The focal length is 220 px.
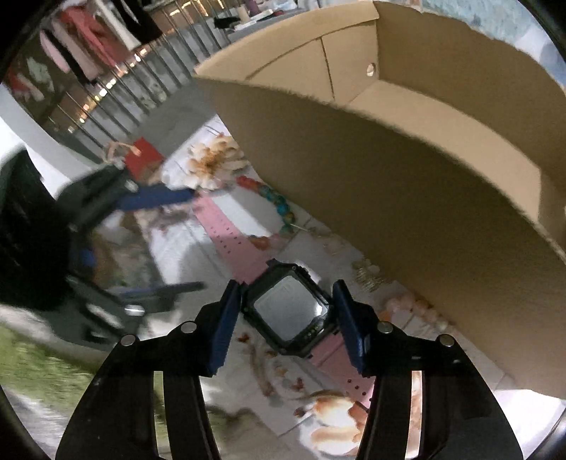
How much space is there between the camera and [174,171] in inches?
6.66

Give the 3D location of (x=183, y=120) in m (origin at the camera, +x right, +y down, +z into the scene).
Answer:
(-0.745, -0.794, 1.251)

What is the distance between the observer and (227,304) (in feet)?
0.28

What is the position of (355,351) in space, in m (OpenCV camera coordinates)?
(0.024, 0.043, 0.068)

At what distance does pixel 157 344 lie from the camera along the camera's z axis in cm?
6.1

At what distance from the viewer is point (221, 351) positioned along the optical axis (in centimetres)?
7.2

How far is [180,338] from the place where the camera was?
0.07 meters

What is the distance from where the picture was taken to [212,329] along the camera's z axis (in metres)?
0.07

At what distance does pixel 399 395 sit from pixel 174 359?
0.07 meters

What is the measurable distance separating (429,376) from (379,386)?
0.02 meters

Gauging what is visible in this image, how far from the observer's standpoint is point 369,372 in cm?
5.8

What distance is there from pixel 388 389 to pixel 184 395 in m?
0.06

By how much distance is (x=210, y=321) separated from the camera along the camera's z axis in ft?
0.25

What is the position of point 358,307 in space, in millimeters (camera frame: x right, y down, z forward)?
(28, 31, 83)

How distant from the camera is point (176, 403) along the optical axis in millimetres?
39
